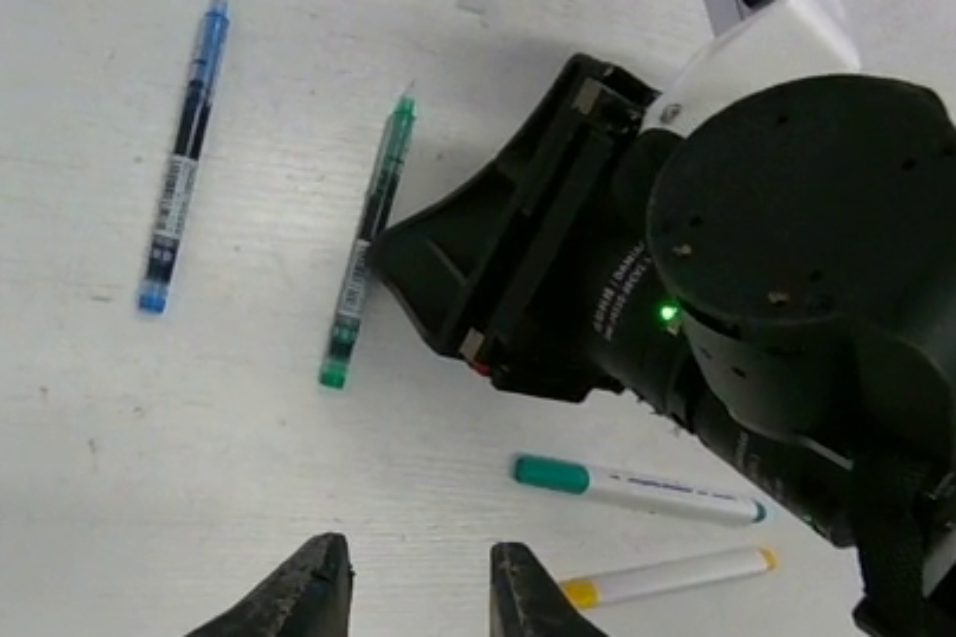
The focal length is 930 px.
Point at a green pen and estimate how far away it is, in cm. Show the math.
Position in the image: (398, 129)
Opposite edges: (329, 387), (409, 90)
Size in pixels = sqrt((409 - 329)**2 + (387 - 90)**2) = 308 px
Real size ~ 12.0 cm
Depth = focal length * real size / size in pixels = 930 * 12.0 / 308 = 36.2 cm
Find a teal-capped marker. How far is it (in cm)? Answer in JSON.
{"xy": [606, 484], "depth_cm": 40.4}
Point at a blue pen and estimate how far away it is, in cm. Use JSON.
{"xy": [176, 192], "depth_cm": 34.7}
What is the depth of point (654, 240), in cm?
17.8
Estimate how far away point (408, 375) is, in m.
0.383
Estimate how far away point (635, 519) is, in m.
0.422
